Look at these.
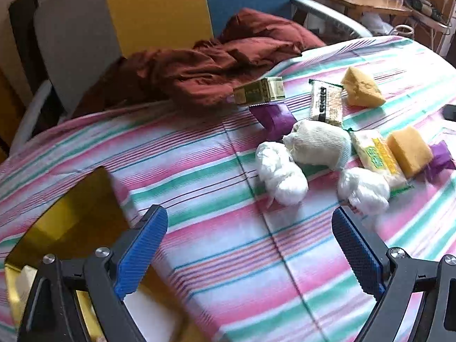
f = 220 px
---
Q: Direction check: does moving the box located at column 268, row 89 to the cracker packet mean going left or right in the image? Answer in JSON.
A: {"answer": "right"}
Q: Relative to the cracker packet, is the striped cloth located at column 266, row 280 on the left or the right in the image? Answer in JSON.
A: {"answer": "left"}
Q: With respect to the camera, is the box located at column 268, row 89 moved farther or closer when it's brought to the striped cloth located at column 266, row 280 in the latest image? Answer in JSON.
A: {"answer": "closer"}
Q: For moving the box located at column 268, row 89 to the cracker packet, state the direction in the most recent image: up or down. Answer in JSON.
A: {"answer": "down"}
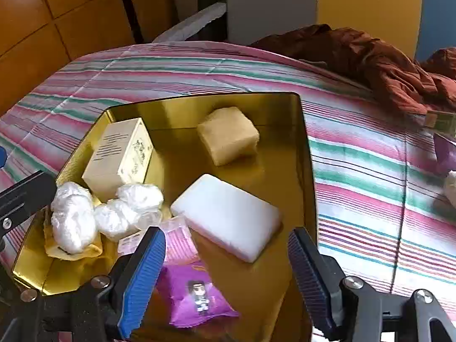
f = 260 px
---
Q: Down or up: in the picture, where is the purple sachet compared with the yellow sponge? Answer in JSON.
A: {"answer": "down"}
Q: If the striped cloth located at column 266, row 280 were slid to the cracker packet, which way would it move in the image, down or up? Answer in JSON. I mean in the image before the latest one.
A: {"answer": "up"}
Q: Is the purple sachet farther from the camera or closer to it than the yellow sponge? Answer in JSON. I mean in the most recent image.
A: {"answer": "closer"}
